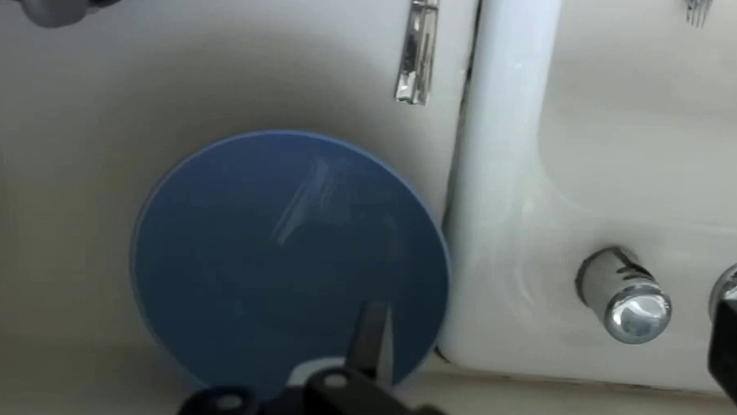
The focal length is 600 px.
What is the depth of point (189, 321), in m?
0.34
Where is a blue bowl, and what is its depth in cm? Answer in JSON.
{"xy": [286, 233], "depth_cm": 35.6}
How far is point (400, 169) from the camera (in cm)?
37.0
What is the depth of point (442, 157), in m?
0.37
